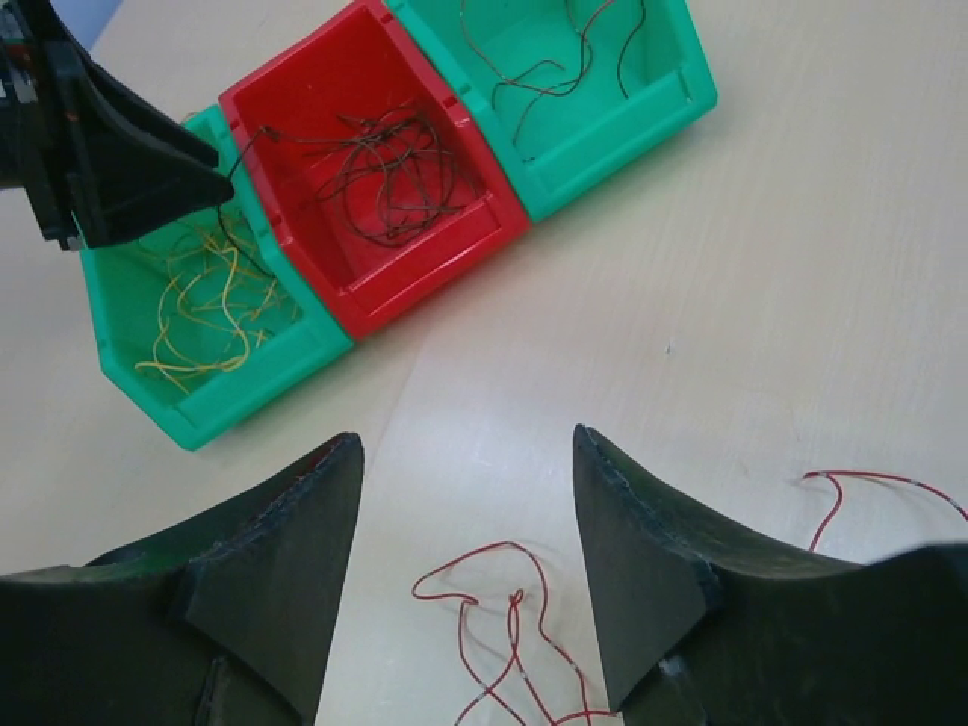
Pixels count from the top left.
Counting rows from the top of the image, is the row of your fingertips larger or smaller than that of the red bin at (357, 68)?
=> Larger.
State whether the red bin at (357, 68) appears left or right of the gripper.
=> Left.
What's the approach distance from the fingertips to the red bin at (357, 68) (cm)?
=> 31.8cm.
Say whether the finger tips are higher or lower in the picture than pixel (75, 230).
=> Lower.
